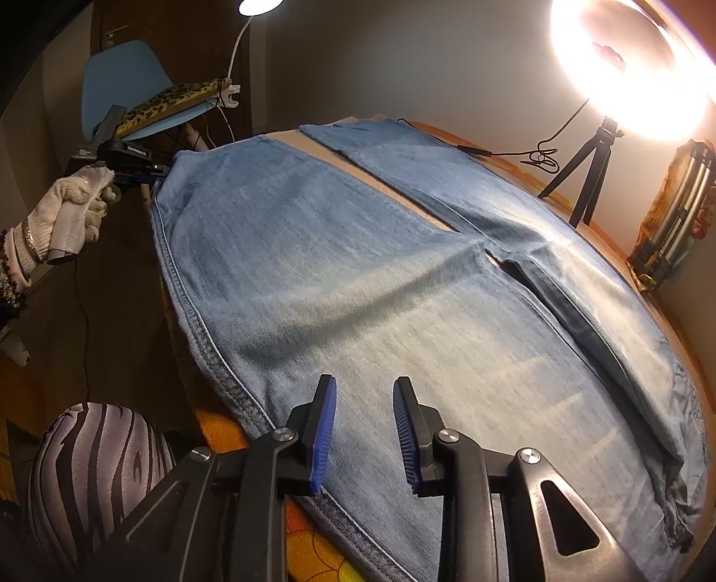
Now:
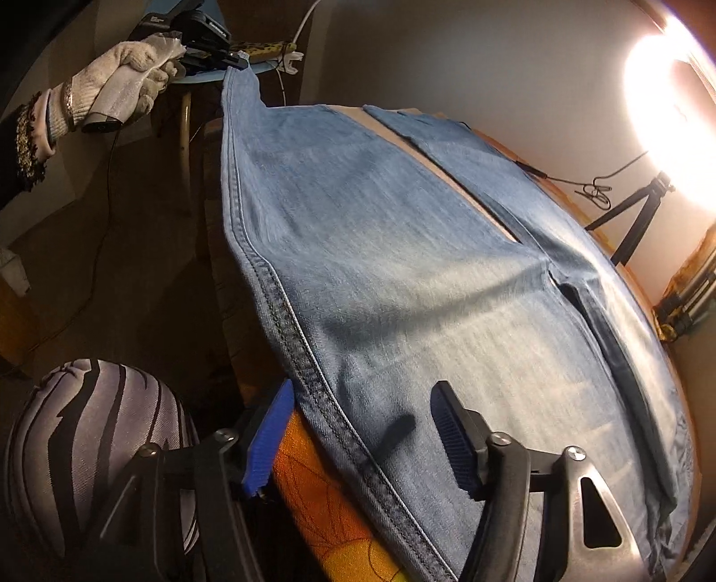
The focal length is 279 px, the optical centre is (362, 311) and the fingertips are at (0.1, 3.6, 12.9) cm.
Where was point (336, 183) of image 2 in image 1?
[263, 217]
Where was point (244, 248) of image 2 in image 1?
[180, 301]
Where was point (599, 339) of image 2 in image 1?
[553, 308]
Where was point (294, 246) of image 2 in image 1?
[225, 288]
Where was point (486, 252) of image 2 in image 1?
[408, 250]
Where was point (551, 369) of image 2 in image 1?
[493, 352]
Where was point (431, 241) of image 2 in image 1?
[351, 253]
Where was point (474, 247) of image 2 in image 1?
[398, 248]
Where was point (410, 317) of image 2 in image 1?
[316, 331]
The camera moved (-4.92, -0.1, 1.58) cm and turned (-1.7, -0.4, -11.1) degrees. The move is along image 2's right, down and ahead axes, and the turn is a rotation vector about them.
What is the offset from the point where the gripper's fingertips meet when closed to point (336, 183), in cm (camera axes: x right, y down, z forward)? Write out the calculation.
Match in image 1: (263, 217)
Lens distortion: too large to triangulate
Depth by eye ≈ 22.6 cm
Right of the camera ≈ -2.3 cm
Down from the camera ≈ -11.2 cm
From the fingertips = (right, down, depth) - fingertips = (-2.3, -11.2, 22.6) - (0.1, 3.6, 12.9) = (-2.4, -14.8, 9.7) cm
Would the fingertips close on that exact spot? no
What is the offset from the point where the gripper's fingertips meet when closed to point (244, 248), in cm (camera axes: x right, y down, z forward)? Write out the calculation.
Match in image 1: (180, 301)
Lens distortion: too large to triangulate
Depth by eye ≈ 13.6 cm
Right of the camera ≈ -6.3 cm
Down from the camera ≈ -3.3 cm
From the fingertips = (right, down, depth) - fingertips = (-6.3, -3.3, 13.6) - (0.1, 3.6, 12.9) = (-6.4, -6.9, 0.7) cm
Would the fingertips close on that exact spot? no
